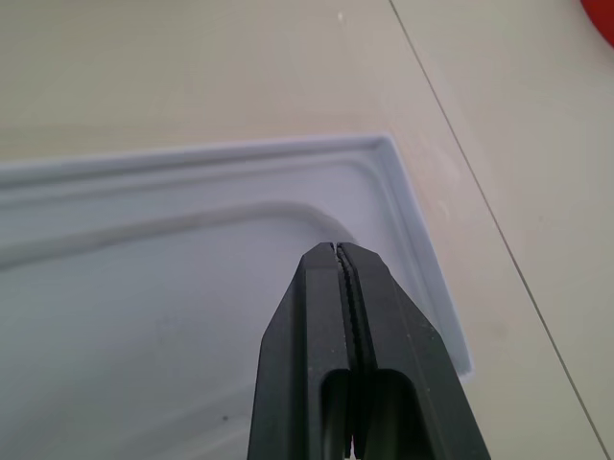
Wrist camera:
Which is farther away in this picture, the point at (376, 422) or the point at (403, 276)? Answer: The point at (403, 276).
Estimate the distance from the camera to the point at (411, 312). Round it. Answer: 0.07 m.
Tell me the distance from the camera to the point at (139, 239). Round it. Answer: 0.11 m.
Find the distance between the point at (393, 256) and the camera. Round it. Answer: 0.15 m.
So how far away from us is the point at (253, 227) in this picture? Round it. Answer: 0.13 m.
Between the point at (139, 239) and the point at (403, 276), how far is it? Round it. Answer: 0.10 m.
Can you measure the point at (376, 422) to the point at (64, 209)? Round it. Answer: 0.10 m.
